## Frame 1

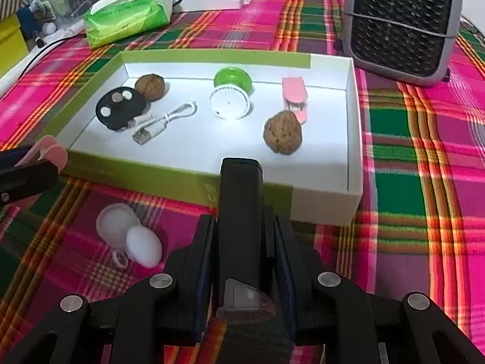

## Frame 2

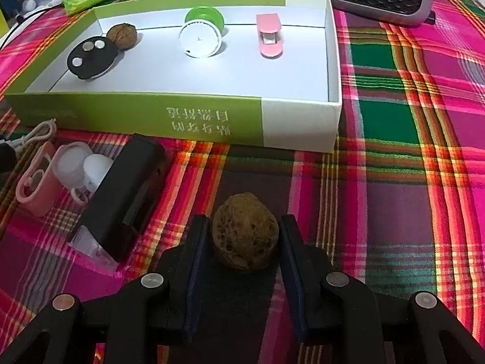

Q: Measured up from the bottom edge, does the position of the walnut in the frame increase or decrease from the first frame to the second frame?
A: decrease
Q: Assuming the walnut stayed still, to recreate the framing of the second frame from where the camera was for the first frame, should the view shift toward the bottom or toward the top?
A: toward the top
